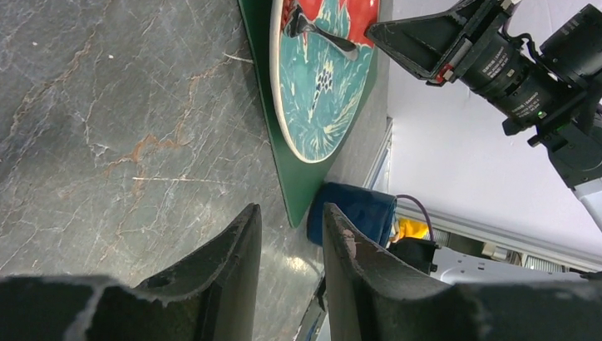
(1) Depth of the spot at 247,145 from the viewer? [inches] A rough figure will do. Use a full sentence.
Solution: Along the camera's viewing axis, the spot at 247,145 is 10 in out.
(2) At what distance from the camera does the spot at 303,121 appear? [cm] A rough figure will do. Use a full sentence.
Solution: In camera coordinates, the spot at 303,121 has a depth of 31 cm.
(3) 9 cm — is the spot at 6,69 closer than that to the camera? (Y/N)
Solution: N
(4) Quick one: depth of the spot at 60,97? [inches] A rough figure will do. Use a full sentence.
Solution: The spot at 60,97 appears at a camera distance of 5 in.
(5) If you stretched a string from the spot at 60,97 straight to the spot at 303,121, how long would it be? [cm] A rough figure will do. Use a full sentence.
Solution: The straight-line distance between the spot at 60,97 and the spot at 303,121 is 20 cm.
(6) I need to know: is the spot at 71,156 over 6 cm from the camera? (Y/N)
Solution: Y
